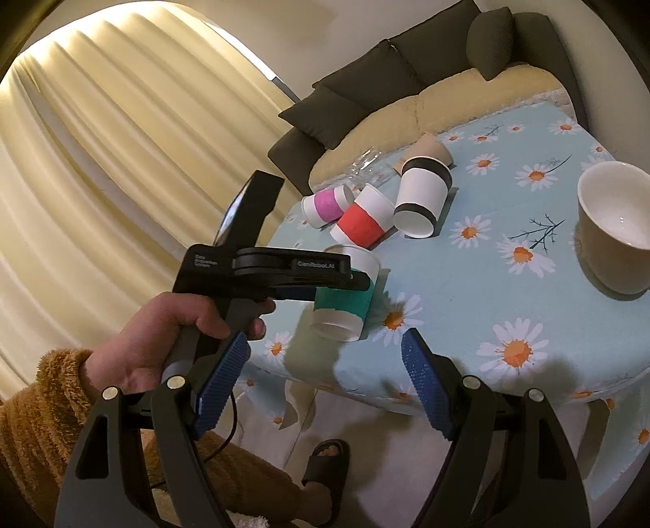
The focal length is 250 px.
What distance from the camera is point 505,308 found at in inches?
6.59

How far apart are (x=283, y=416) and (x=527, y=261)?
0.659 m

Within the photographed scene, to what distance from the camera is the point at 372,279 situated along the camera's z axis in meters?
0.276

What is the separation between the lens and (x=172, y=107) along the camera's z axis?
2.922ft

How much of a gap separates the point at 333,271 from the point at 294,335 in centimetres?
19.3

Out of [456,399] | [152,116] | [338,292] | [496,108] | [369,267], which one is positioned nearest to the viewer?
[456,399]

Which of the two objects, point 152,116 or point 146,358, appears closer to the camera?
point 146,358

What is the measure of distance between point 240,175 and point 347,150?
1.834ft

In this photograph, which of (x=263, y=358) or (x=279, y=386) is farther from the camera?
(x=279, y=386)

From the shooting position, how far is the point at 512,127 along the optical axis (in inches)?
11.51

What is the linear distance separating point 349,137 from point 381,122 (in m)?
0.171

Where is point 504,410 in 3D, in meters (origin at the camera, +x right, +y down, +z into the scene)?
(0.065, 0.050, 0.060)

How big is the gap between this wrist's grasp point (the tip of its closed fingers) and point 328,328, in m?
0.121

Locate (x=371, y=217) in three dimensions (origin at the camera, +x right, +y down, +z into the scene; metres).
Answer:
(0.065, -0.070, 0.323)

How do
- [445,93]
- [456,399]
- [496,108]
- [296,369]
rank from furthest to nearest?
[445,93], [496,108], [296,369], [456,399]

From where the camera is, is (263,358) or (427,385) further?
(263,358)

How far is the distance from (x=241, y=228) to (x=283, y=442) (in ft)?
2.665

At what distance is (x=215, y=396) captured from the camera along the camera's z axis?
0.077 metres

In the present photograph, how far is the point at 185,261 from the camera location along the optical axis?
146 mm

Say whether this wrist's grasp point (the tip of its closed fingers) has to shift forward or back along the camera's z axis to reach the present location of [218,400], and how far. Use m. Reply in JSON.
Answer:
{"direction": "back", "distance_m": 0.050}

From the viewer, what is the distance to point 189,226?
0.961 metres

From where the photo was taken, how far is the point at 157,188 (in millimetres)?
861

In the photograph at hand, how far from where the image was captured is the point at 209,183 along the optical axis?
1.036m

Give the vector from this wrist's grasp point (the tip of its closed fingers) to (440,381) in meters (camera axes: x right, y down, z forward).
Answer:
(0.041, 0.004, -0.053)

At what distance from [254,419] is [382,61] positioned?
1.751m

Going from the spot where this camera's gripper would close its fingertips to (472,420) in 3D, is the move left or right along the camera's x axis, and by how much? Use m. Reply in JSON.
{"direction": "right", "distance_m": 0.045}

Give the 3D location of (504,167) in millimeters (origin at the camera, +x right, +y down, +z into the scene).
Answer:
(257, -145, 261)
